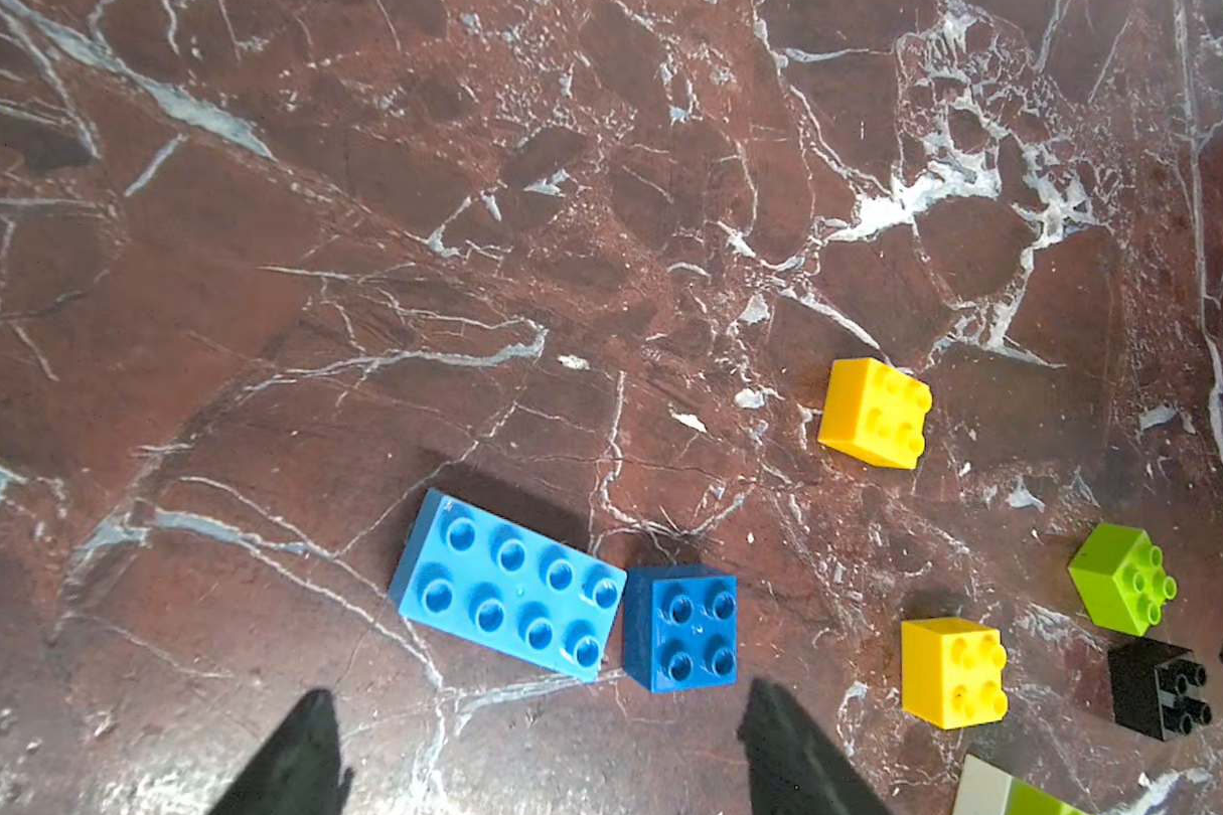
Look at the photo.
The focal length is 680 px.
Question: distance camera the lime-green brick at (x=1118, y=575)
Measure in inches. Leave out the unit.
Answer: 12

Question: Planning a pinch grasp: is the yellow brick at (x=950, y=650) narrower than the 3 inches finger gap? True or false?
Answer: True

